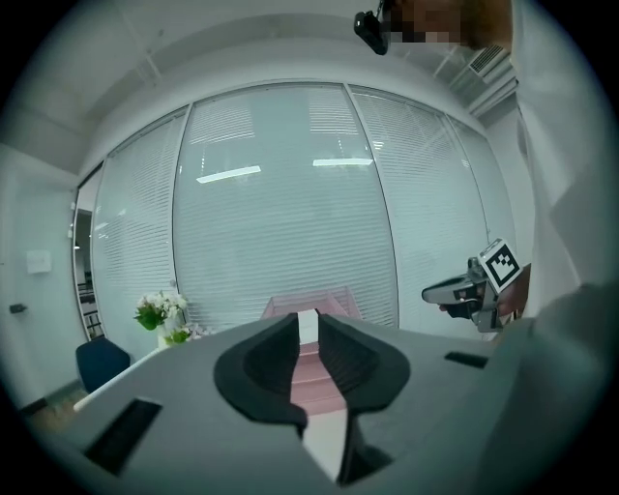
<question>Estimate the camera's range to the spot at pixel column 387, row 296. [mm]</question>
<answer>about 661 millimetres</answer>
<question>Depth of the spot at pixel column 321, row 200 from the viewer in mm?</question>
<answer>about 662 millimetres</answer>
<question>Please estimate how far the spot at pixel column 387, row 296 lies from the spot at pixel column 257, row 150. [mm]</question>
<answer>about 996 millimetres</answer>
<question>Roughly how far is the spot at pixel column 205, row 299 from the spot at pixel column 224, row 257 in the actual scene in mm?</question>
<answer>about 226 millimetres</answer>
